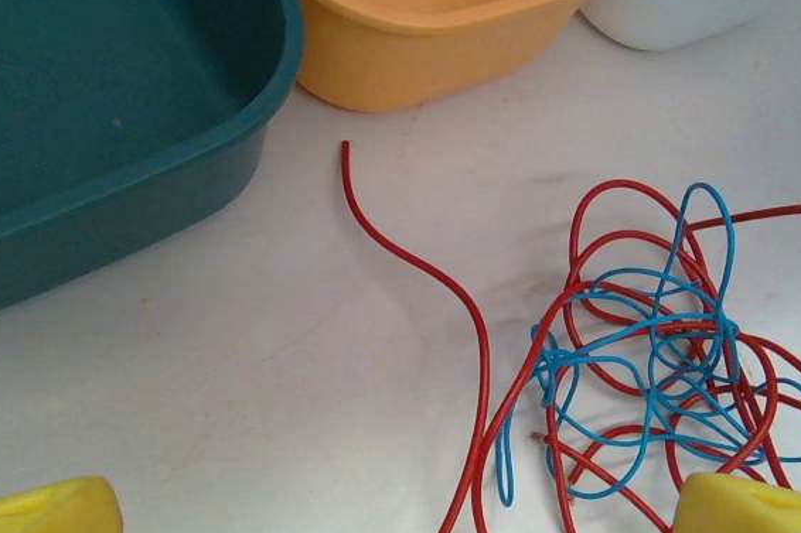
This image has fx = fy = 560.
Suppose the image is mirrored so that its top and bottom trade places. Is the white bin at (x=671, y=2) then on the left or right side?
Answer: Right
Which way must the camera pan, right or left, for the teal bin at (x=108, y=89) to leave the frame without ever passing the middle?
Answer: Right
